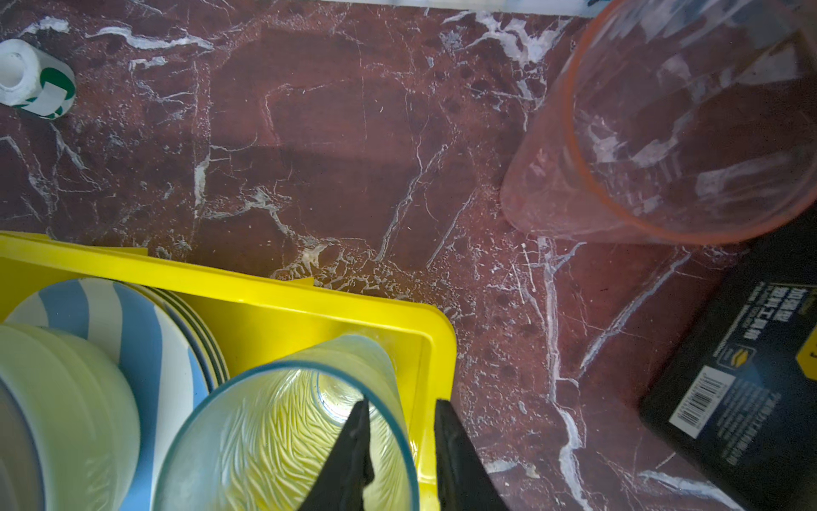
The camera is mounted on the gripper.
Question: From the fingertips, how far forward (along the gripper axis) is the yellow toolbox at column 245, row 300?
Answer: 6.3 cm

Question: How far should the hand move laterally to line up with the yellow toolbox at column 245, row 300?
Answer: Left by 8.0 cm

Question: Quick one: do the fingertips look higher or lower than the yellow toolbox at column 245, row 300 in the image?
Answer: Lower

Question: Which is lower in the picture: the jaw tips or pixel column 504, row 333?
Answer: The jaw tips

